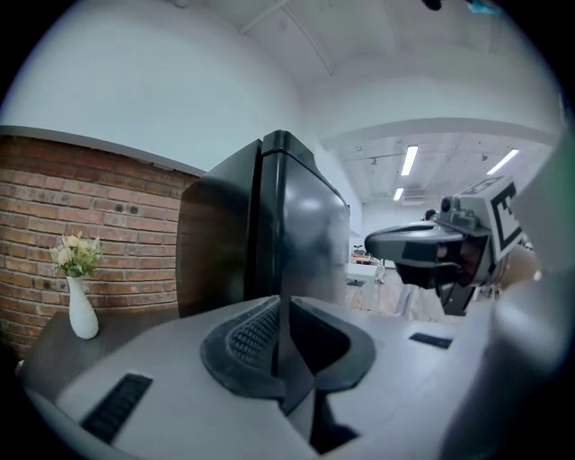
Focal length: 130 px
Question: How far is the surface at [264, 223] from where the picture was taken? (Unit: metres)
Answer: 0.13

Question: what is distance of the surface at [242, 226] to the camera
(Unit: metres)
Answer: 0.15

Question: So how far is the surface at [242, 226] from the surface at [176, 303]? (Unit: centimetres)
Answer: 77

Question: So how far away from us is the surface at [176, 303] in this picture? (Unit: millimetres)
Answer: 540

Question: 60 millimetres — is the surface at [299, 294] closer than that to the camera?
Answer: no

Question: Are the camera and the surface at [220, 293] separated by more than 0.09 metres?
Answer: yes

